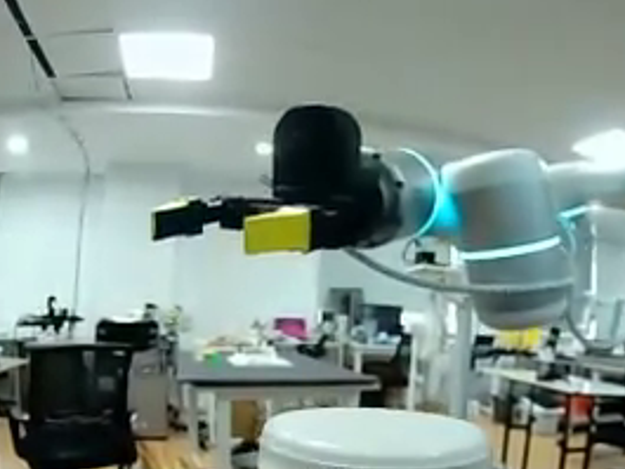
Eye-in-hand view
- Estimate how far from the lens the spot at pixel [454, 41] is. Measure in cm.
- 211.9 cm.
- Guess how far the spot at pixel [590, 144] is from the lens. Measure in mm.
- 2978 mm.
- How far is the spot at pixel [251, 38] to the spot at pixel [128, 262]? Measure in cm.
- 182.0 cm.
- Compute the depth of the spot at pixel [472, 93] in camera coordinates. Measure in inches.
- 101.0 in.
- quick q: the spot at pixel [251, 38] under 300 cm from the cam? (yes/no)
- Yes.
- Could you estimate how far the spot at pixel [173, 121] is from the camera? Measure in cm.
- 278.3 cm.
